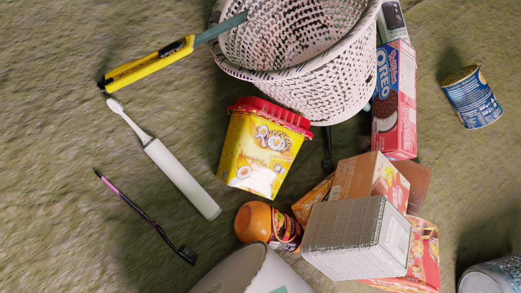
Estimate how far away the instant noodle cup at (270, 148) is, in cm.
54.3
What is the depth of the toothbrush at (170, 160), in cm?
52.4
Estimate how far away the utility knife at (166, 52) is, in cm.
48.2
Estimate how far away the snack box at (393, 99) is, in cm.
65.2
